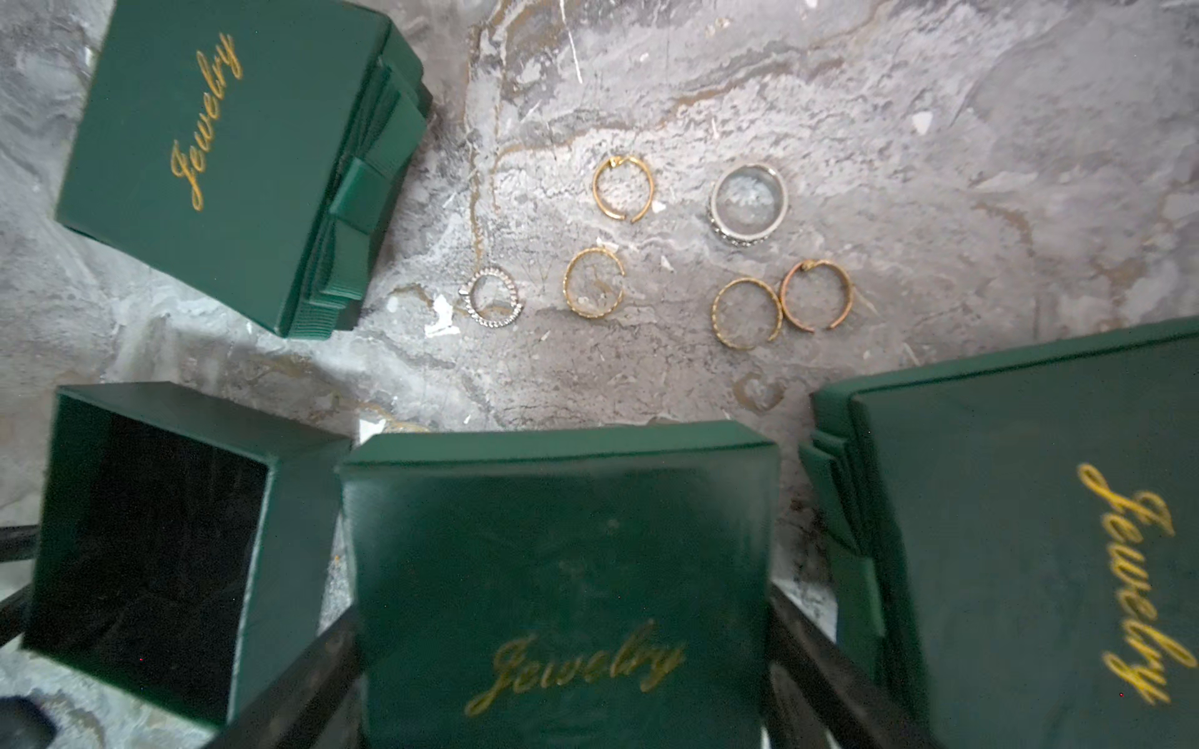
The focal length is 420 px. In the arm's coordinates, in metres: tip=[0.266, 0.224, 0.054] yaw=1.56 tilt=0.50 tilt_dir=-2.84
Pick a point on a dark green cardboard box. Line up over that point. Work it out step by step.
Dark green cardboard box: pixel (189, 508)
Where the gripper would land: (600, 536)
Offset right in the picture ≈ -0.150 m
Offset up in the picture ≈ 0.003 m
Picture right, in the arm's axes = (cos(yaw), sin(yaw)) = (cos(1.56), sin(1.56)) = (0.011, 1.000)
Picture up, in the arm's axes = (-sin(yaw), cos(yaw)) = (-1.000, 0.011)
Move = offset right × picture right + offset up × picture up = -0.150 × (0.011, 1.000) + 0.003 × (-1.000, 0.011) = (-0.005, -0.150) m
Target = tip + move = (0.266, 0.224) + (-0.005, -0.150) = (0.261, 0.074) m
Distance to move = √((-0.005)² + (-0.150)²) = 0.150 m
Lined up before moving (within 0.02 m)? 0.150 ≥ 0.02, so no
